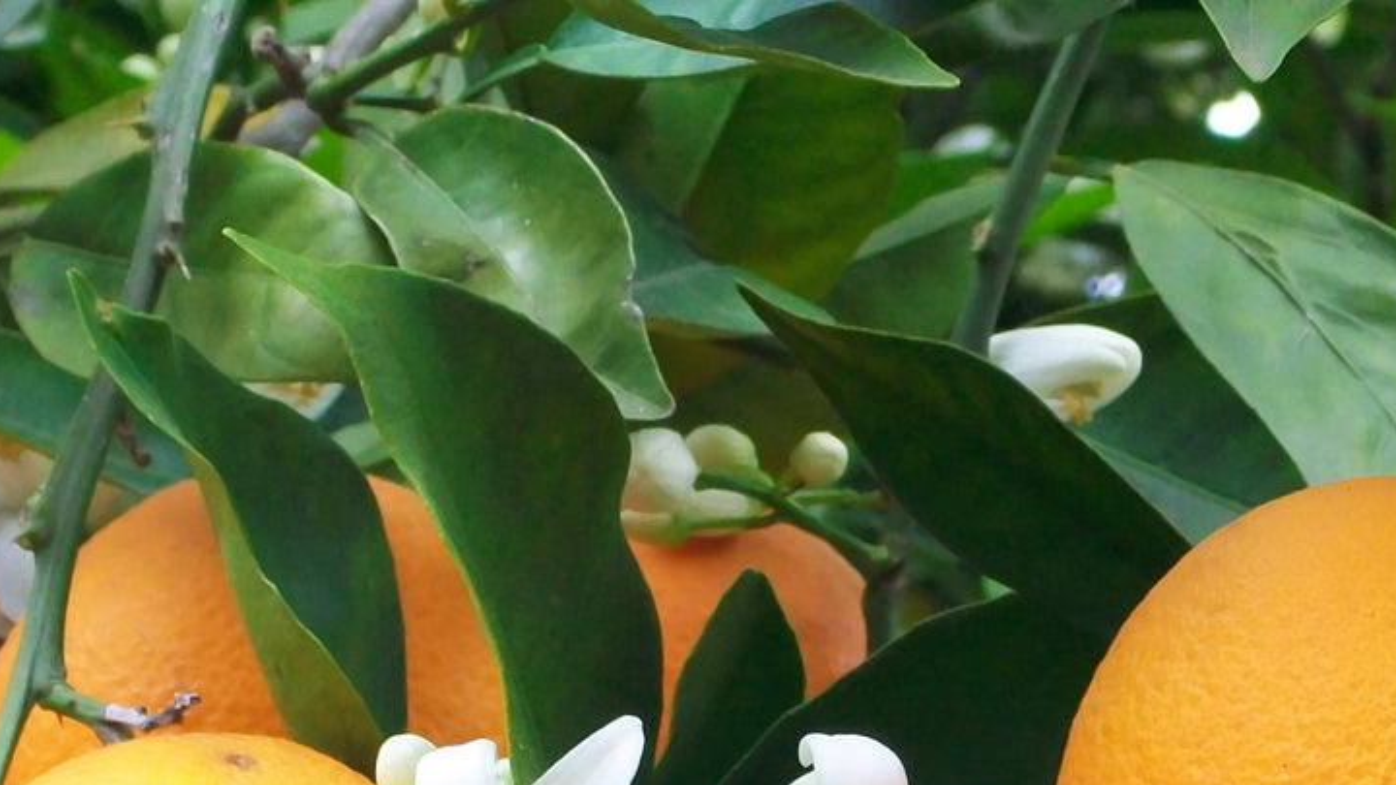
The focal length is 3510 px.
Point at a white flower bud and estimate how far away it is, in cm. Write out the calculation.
Pixel: (1069, 365)
Opposite edges: (985, 351), (1139, 375)
Span in pixels = sqrt((1139 - 985)^2 + (375 - 351)^2) = 156 px
Actual span: about 2.2 cm
Distance = focal length * actual span / span in pixels = 3510 * 2.2 / 156 = 49.5 cm
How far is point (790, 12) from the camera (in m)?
0.430
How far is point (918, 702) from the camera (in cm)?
44.4
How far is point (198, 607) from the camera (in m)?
0.442
